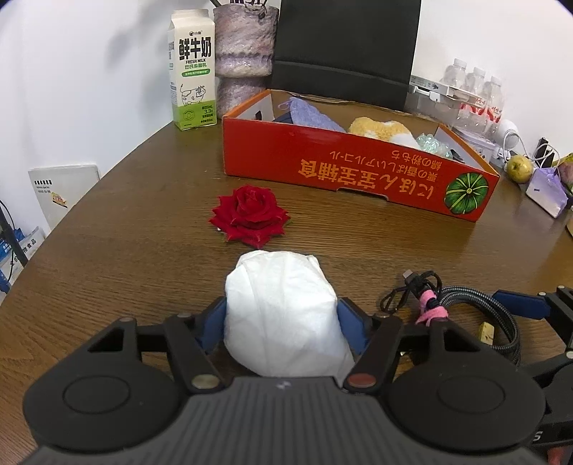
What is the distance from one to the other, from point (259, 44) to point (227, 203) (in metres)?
0.354

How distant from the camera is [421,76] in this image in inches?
18.84

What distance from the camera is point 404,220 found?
0.264 metres

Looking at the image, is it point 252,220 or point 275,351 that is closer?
point 275,351

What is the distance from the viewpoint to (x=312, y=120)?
0.336m

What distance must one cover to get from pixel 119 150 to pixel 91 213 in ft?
1.762

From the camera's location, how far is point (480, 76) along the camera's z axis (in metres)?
0.419

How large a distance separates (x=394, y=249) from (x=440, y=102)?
14.81 inches

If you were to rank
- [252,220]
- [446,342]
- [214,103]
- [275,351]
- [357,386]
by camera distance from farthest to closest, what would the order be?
1. [214,103]
2. [252,220]
3. [275,351]
4. [446,342]
5. [357,386]

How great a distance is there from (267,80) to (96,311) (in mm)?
471

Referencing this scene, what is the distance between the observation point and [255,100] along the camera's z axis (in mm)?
354

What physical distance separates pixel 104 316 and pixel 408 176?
30.7cm

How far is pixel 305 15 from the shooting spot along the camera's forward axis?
0.347 meters

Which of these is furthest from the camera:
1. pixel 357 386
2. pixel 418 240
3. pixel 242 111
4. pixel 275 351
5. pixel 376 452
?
pixel 242 111

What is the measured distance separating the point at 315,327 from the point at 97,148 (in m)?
0.834

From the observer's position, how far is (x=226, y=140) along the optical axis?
10.67 inches

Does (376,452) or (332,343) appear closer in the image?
(376,452)

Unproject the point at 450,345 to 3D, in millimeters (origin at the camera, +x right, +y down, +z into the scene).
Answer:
(60, 39, 77)

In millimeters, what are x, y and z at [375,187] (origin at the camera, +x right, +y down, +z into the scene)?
(100, -56, 277)

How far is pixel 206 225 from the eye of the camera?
232mm

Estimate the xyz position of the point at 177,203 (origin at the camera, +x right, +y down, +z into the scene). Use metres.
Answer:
(-0.109, -0.035, 0.256)

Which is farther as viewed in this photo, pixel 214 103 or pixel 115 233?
pixel 214 103

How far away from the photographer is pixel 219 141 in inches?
15.51
